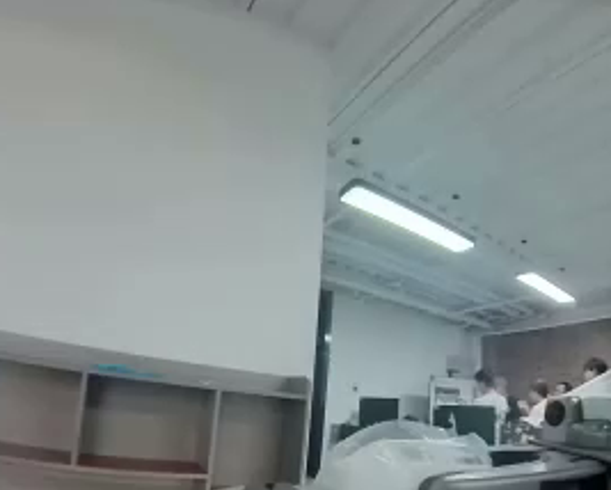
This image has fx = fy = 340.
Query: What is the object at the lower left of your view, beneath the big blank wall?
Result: It is a shelf unit divided into open compartments.
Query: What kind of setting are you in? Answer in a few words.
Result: An indoor office or lab
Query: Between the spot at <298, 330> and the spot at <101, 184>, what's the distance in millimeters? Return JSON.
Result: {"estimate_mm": 737}
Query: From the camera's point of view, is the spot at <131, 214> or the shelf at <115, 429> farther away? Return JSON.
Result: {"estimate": "spot at <131, 214>"}
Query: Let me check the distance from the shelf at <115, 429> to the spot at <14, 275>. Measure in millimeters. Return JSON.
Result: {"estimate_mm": 471}
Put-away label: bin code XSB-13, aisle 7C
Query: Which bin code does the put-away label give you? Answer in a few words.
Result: XSB-13
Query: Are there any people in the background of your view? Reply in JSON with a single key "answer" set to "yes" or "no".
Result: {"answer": "yes"}
